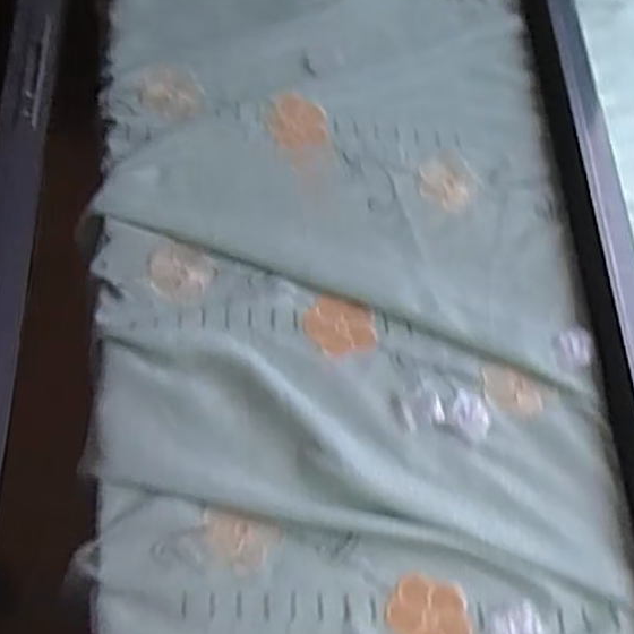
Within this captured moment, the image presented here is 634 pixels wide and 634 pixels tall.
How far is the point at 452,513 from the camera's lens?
0.664 m

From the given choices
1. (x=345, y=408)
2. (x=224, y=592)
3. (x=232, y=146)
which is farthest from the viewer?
(x=232, y=146)

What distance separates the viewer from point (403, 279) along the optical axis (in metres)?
0.745

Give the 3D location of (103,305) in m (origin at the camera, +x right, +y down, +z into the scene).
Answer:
(-0.186, -0.011, 0.706)

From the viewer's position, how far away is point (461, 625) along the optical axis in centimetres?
63.9

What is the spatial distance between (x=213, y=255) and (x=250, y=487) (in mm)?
209

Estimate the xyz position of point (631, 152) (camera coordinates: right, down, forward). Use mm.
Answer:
(311, -165, 838)

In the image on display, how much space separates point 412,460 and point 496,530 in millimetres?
81

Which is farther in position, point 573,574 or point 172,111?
point 172,111

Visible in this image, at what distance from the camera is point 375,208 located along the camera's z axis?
30.55 inches

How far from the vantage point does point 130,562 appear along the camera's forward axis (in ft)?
2.053

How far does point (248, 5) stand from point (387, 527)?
54.5 cm

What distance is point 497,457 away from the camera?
2.275 feet

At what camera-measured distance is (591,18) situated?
0.906 m

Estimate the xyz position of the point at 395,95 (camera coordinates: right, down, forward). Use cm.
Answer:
(8.0, -22.9, 84.8)

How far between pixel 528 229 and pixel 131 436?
0.406 m

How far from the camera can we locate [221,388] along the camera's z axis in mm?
683

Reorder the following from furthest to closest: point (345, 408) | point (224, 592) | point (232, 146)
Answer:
point (232, 146) → point (345, 408) → point (224, 592)

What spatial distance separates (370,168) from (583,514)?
1.172 feet

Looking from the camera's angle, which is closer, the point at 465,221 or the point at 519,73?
the point at 465,221

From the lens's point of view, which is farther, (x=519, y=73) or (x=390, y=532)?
(x=519, y=73)

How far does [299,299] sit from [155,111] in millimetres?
243

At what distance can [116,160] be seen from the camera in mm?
767
